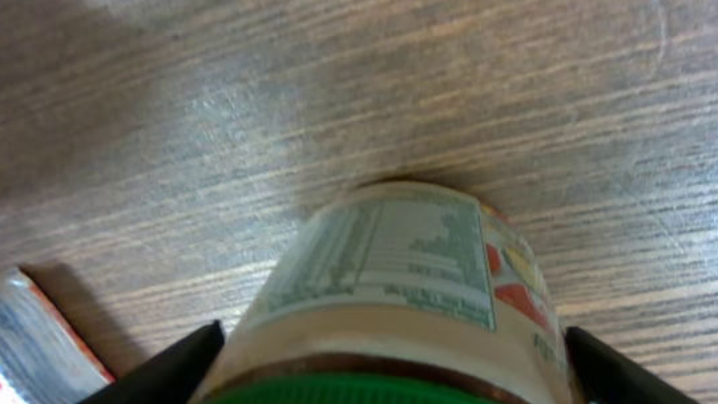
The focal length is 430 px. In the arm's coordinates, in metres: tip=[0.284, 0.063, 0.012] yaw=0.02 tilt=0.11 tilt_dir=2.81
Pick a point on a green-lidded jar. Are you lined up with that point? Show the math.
Green-lidded jar: at (398, 331)
Spot straight below the gripper: (401, 281)
Gap right in the picture ≈ 0.004 m
Gap up in the picture ≈ 0.026 m, after correcting for the viewing angle (in raw pixels, the point is below the landing spot)
Picture right, in the arm's axes = (cos(yaw), sin(yaw)) = (cos(0.02), sin(0.02)) = (1.000, 0.020)
Picture up, in the arm's axes = (-sin(yaw), cos(yaw)) = (-0.020, 1.000)
Move = gap right * picture right + gap up * picture up = 0.004 * (1.000, 0.020) + 0.026 * (-0.020, 1.000) = (0.003, 0.026) m
Goal = tip + move = (0.284, 0.063) + (0.003, 0.026) = (0.287, 0.089) m
Length of the move = sqrt(0.003^2 + 0.026^2) = 0.026 m
Lined up (within 0.02 m)? 0.026 >= 0.02, so no
